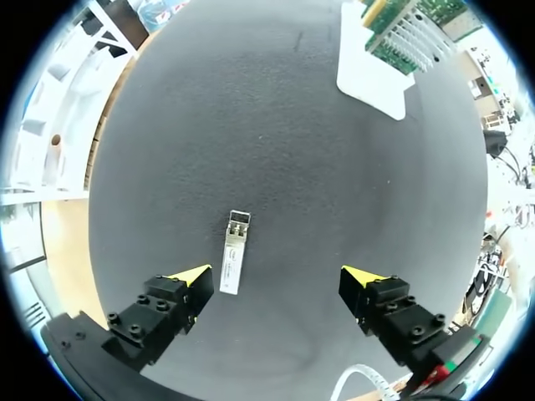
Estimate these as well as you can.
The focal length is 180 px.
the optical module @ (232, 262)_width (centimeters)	1.5
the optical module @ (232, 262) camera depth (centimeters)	12.1
